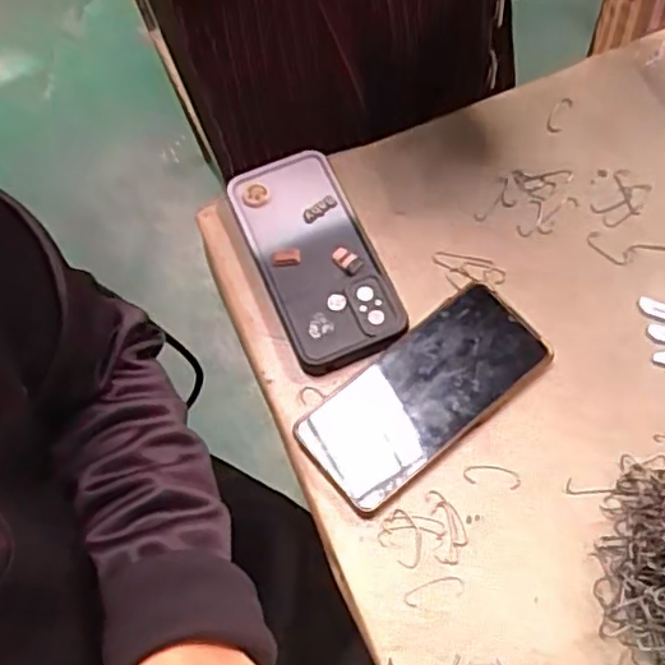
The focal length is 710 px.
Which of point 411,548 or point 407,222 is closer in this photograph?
point 411,548

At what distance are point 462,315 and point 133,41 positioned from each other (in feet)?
4.966

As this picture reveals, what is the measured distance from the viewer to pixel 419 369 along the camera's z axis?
465 millimetres

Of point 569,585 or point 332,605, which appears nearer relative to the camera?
point 569,585

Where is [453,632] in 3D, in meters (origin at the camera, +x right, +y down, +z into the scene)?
(0.074, 0.178, 0.398)

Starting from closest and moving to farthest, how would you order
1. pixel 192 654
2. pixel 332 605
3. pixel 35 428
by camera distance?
pixel 192 654 → pixel 35 428 → pixel 332 605

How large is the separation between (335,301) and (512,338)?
12.4 centimetres

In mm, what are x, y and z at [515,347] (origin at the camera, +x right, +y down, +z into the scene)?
(126, 11, 465)

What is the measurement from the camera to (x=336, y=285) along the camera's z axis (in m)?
0.502

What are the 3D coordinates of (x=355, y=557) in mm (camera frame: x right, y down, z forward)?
(17, 140, 428)

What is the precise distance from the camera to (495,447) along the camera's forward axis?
0.446 meters

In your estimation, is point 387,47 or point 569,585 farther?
point 387,47

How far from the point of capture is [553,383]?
463 millimetres

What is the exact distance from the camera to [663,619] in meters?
0.361

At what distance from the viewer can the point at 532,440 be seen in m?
0.447

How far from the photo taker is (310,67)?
1.807 feet

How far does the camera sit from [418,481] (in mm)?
441

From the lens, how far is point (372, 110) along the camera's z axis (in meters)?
0.572

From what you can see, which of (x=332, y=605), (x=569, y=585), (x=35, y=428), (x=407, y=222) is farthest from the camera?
(x=332, y=605)

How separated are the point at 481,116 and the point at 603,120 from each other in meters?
0.096

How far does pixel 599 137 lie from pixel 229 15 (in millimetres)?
286

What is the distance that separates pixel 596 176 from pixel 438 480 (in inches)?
10.51

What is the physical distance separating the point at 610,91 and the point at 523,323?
9.12 inches
